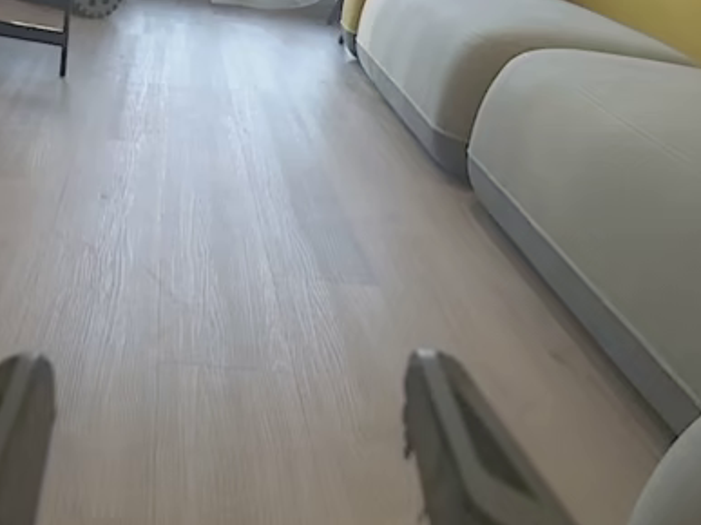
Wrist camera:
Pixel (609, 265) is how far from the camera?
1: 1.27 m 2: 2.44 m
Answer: 1: 1.27 m
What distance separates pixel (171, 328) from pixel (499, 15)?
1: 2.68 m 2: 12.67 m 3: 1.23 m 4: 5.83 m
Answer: 3: 1.23 m
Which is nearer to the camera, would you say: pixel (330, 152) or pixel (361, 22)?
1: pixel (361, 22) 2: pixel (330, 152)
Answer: 2: pixel (330, 152)
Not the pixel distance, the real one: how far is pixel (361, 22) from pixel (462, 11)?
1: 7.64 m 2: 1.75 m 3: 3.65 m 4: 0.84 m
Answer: 4: 0.84 m
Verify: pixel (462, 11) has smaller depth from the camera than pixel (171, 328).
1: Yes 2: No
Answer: 2: No
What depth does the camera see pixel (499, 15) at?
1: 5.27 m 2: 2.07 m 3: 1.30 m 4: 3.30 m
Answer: 2: 2.07 m
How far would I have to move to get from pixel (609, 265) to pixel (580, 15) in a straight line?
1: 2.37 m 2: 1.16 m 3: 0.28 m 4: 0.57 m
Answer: 2: 1.16 m
